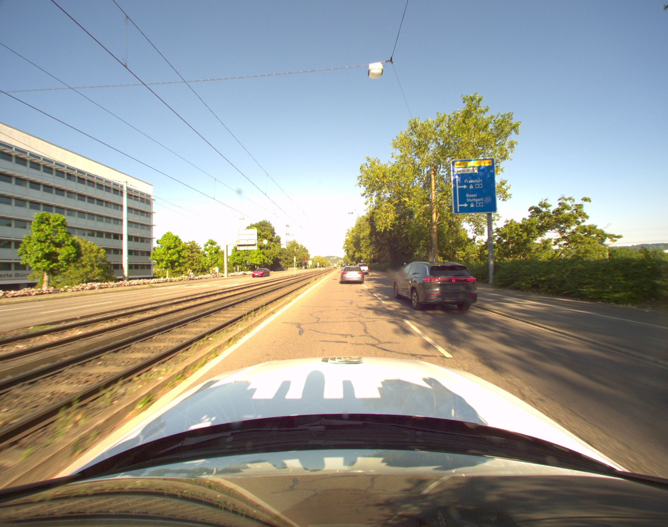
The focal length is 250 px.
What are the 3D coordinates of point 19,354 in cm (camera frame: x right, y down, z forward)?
(-622, 178, 487)

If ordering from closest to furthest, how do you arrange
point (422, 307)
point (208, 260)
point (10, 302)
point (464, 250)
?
point (422, 307) → point (10, 302) → point (464, 250) → point (208, 260)

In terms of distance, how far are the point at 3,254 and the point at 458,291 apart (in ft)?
208

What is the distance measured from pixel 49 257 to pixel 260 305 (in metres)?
22.5

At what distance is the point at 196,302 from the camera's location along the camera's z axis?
12.6m

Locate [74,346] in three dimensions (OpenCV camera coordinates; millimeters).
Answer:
(-5496, 1737, 5202)

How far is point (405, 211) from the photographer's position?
32.6 metres

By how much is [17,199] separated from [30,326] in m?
54.7

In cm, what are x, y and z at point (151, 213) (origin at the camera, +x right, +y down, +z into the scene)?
(-4980, -1275, 6636)

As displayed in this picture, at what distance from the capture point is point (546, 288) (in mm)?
11151

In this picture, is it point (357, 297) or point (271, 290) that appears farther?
point (271, 290)

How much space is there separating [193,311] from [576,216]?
25.4m

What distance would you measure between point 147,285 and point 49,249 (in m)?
9.09

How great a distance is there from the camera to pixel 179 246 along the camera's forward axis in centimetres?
3411

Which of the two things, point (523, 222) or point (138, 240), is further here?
point (138, 240)

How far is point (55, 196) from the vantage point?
150 feet

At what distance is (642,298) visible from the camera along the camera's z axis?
803cm

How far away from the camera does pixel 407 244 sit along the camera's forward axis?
114 feet

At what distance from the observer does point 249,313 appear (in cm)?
869

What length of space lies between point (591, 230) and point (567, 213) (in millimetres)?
2255

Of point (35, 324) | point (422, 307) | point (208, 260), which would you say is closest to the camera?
point (422, 307)

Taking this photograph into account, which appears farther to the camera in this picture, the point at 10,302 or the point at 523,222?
the point at 523,222

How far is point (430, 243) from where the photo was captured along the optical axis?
27861 mm
